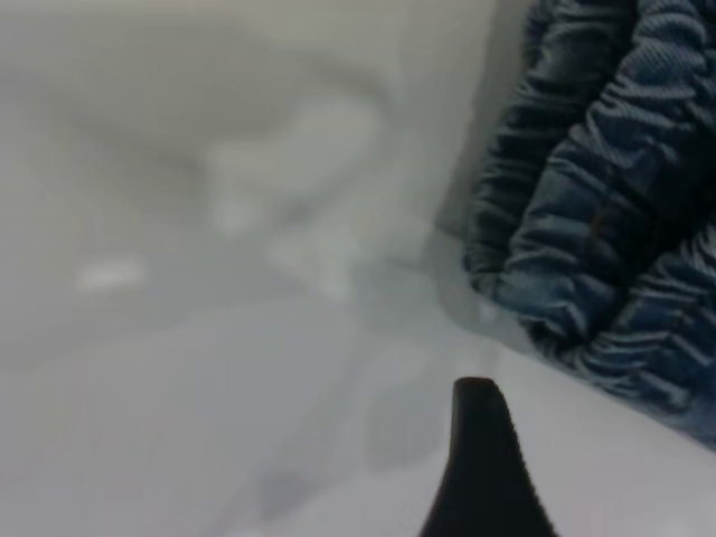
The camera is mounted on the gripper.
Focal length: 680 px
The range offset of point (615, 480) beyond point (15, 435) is 77 mm.
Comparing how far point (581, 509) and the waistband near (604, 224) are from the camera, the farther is point (581, 509).
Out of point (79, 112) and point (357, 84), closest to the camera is point (79, 112).
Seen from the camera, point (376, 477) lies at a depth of 190 mm.
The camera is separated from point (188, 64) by 154 mm.
